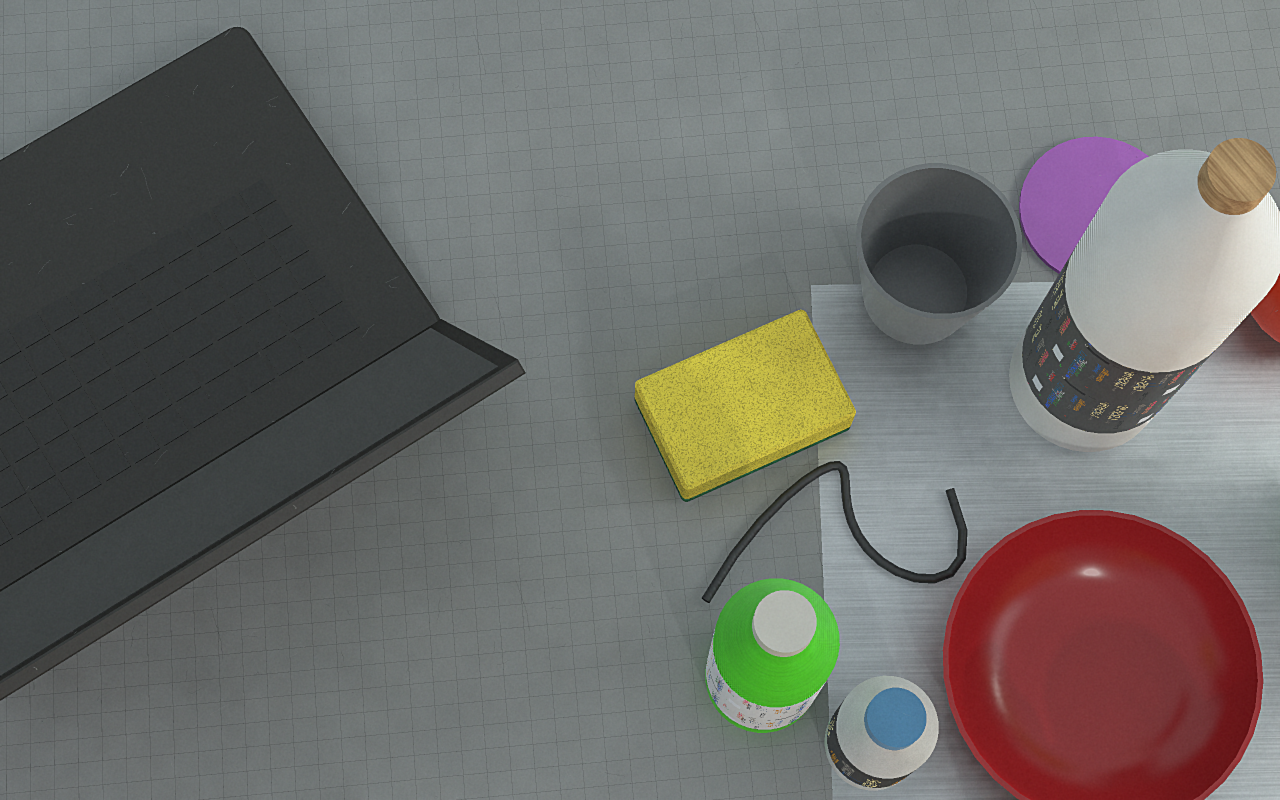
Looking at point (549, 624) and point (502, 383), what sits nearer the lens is point (502, 383).
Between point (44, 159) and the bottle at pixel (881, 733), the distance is 59.9 centimetres.
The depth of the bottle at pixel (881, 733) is 99.9 centimetres.
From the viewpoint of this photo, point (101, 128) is 119.5 centimetres away.
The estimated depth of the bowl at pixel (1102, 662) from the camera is 111.5 centimetres.
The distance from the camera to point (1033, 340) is 109.7 centimetres.
